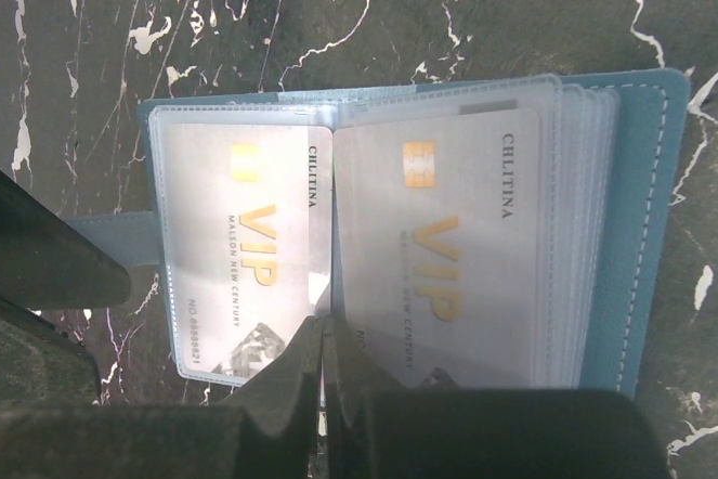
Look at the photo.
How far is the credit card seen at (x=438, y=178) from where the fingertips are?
Approximately 64 mm.
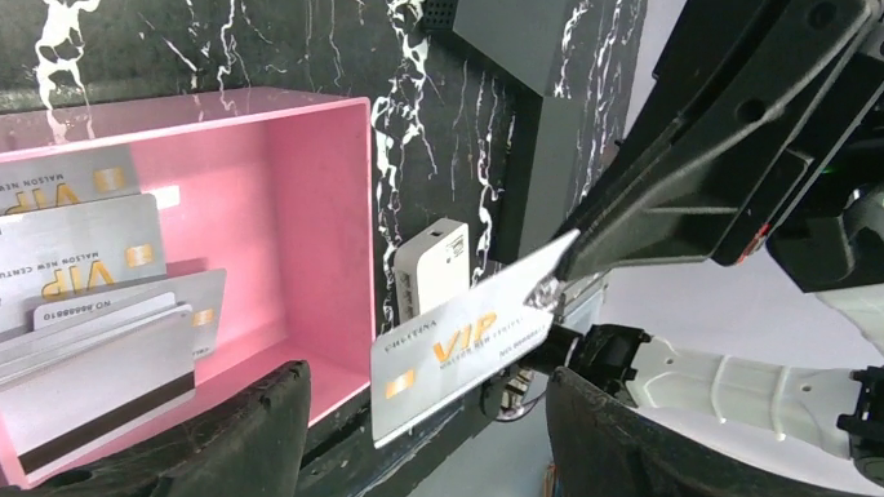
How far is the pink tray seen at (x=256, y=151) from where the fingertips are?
Approximately 185 mm.
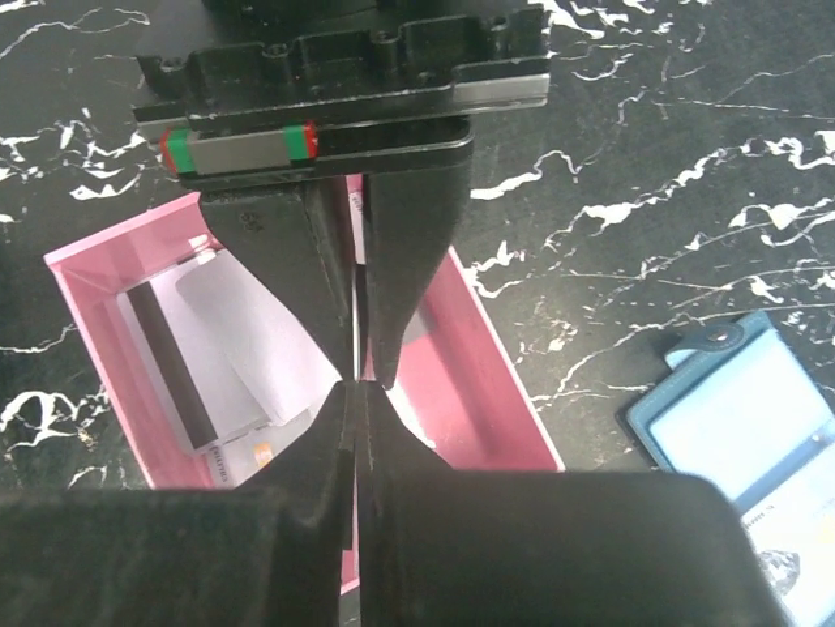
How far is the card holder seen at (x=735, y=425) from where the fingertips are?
Approximately 262 mm.
